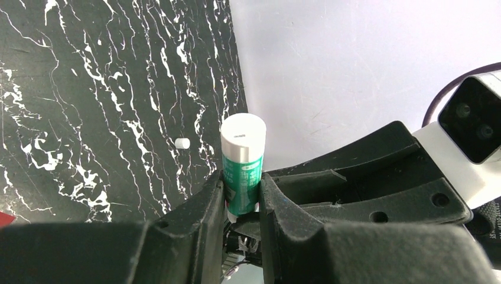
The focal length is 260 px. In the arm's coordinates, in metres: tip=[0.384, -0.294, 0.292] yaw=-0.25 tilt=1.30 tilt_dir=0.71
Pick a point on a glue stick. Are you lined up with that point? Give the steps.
Glue stick: at (242, 171)
Going straight down, the gripper lands at: (11, 163)
Gap right in the picture ≈ -0.027 m, after correcting for the viewing angle (in raw pixels, the point is right of the landing spot)
Gap up in the picture ≈ 0.004 m
Picture right, in the arm's axes = (cos(yaw), sin(yaw)) = (cos(-0.25), sin(-0.25)) = (0.969, -0.247)
Picture up, in the arm's axes = (-sin(yaw), cos(yaw)) = (0.247, 0.969)
Move = gap right * picture right + gap up * picture up = -0.027 * (0.969, -0.247) + 0.004 * (0.247, 0.969) = (-0.025, 0.011) m
Goal = tip + move = (0.384, -0.294) + (-0.025, 0.011) = (0.359, -0.283) m
Distance to move = sqrt((-0.025)^2 + 0.011^2) = 0.027 m
Lined up (within 0.02 m)? 0.027 >= 0.02, so no
